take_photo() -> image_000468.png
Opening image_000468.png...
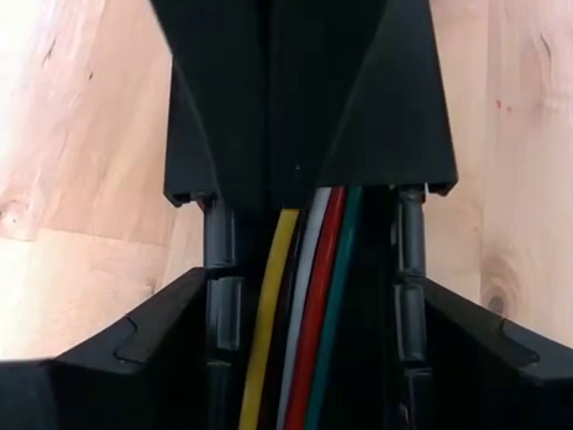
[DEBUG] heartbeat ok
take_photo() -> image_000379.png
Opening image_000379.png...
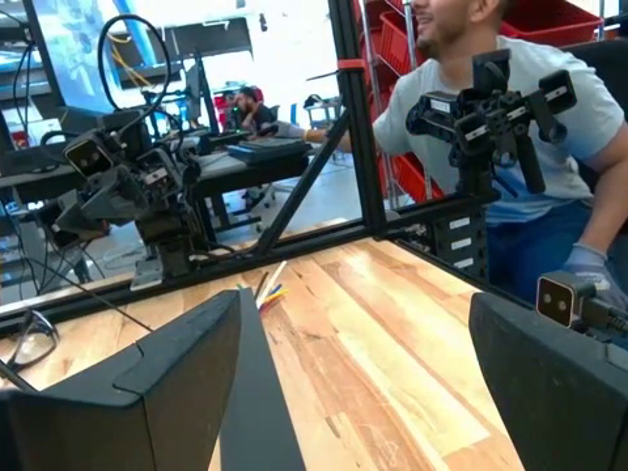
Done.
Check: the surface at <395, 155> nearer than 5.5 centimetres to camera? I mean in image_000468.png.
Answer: nope
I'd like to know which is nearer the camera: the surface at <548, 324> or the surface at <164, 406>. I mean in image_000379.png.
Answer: the surface at <164, 406>
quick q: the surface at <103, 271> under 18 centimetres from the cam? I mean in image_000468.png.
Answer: yep
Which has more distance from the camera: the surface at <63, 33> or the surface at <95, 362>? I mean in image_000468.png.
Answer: the surface at <63, 33>
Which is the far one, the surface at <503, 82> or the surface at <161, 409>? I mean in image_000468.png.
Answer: the surface at <503, 82>
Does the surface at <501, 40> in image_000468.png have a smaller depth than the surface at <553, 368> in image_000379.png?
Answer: nope
